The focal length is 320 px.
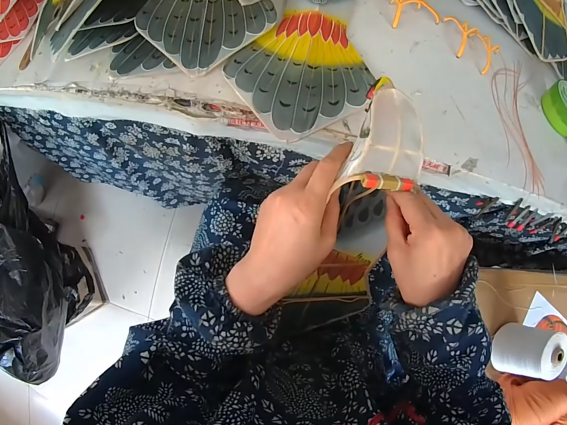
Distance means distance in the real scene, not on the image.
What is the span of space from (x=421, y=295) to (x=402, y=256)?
3.9cm

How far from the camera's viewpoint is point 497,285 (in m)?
0.58

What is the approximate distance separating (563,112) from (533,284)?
16.96 inches

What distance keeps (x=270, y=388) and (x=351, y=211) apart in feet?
0.74

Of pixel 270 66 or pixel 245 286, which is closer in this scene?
pixel 245 286

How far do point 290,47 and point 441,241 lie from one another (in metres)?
0.32

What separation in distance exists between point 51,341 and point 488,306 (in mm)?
1126

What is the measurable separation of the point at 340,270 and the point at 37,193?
1.52 m

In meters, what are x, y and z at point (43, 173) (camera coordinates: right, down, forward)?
(-1.256, -0.202, 1.276)

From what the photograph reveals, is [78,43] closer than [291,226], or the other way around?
[291,226]

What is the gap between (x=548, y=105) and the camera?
1.322 feet

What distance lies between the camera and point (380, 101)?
0.25 meters

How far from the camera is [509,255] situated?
769 millimetres

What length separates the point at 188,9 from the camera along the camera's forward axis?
372 millimetres

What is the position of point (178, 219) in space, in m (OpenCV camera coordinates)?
(-0.422, 0.027, 1.215)

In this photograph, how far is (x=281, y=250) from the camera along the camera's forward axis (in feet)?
0.87

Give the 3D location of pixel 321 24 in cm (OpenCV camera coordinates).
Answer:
(5.1, -27.1, 39.3)

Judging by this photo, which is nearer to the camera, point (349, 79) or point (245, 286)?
point (245, 286)

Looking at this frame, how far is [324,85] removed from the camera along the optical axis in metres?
0.38

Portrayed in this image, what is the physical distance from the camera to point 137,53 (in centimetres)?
39.8

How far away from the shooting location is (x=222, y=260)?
1.141 ft
